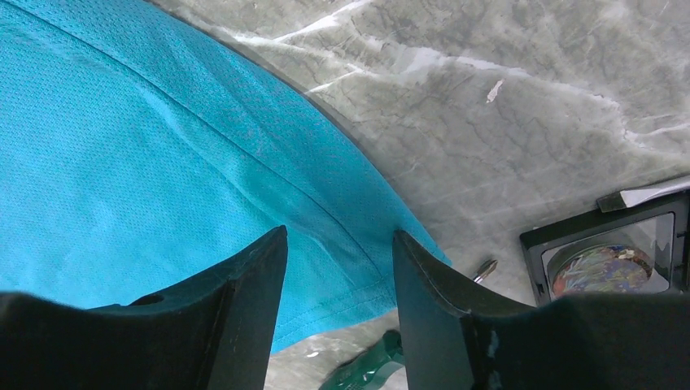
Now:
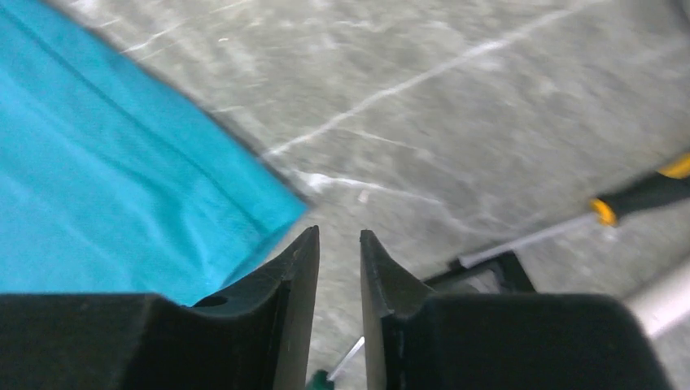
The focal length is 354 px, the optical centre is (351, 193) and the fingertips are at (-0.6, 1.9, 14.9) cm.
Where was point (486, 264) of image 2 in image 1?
[662, 201]
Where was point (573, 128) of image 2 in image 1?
out of view
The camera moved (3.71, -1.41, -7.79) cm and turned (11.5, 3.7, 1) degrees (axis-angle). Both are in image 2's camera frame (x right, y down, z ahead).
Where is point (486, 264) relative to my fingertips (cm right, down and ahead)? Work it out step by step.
In image 1: (662, 201)
Lens distortion: small
With the camera's turn undone = (662, 201) rotated by (-11.5, -3.7, -1) degrees = (631, 266)
Disparity in x = 631 - 486 = 145 px
Pixels from centre = 631 - 351 = 280 px
Depth = (focal length * move right - pixels from centre * move ahead) / disparity = (354 * 3.71 - 280 * (-7.79)) / 145 = (1313.34 - (-2181.2)) / 145 = 3494.54 / 145 = 24.1 cm
Right of the camera = (x - centre x) * depth / focal length = (486 - 351) * 24.1 / 354 = 9.2 cm
Down from the camera = (y - centre y) * depth / focal length = (264 - 193) * 24.1 / 354 = 4.8 cm
From the fingertips = (right, down, depth) - fingertips = (9.2, 4.8, 24.1) - (-0.6, 1.9, 14.9) = (9.8, 2.9, 9.2) cm
If I closed now, would that point be between the fingertips? no
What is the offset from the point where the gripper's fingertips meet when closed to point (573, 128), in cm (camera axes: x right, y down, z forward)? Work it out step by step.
In image 1: out of view, so can't triangulate
Estimated depth ~ 21.1 cm
Right of the camera ~ 13.4 cm
Down from the camera ~ -3.9 cm
From the fingertips = (right, down, depth) - fingertips = (13.4, -3.9, 21.1) - (-0.6, 1.9, 14.9) = (14.0, -5.8, 6.2) cm
If I closed now, would that point be between the fingertips? no
